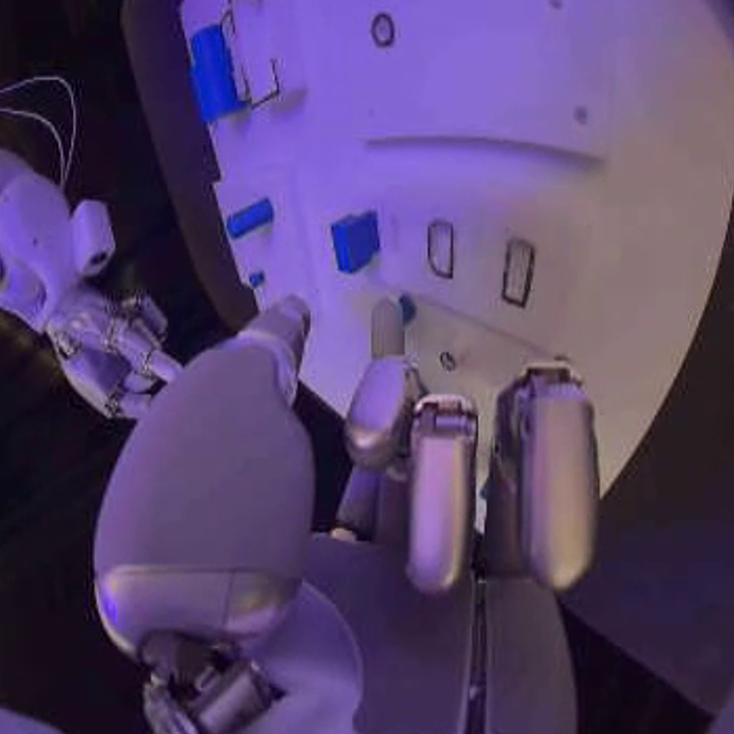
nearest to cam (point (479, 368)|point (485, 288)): point (485, 288)
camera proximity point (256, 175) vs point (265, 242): point (256, 175)
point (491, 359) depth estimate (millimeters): 139
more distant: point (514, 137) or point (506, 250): point (506, 250)
